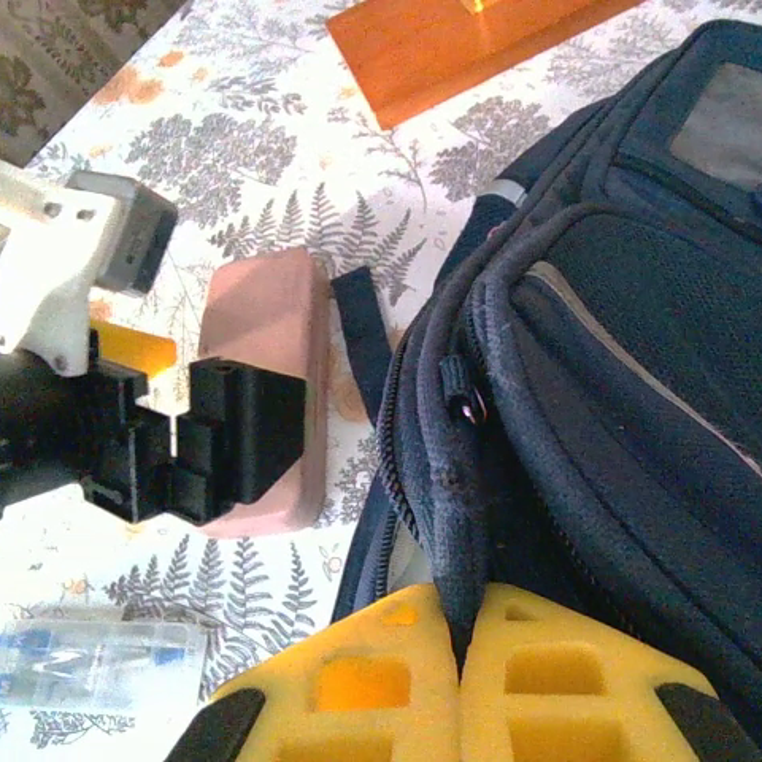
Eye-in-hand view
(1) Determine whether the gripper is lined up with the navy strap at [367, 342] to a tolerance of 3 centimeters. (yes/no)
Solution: no
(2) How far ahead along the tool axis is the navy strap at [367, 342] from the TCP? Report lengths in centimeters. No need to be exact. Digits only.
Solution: 26
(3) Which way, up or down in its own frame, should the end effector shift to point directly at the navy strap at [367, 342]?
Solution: down
